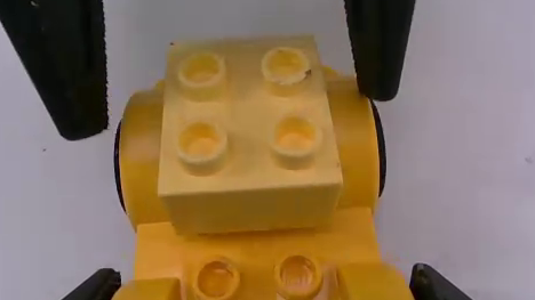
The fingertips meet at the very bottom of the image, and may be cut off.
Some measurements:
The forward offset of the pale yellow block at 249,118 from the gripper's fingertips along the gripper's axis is 0.007 meters.
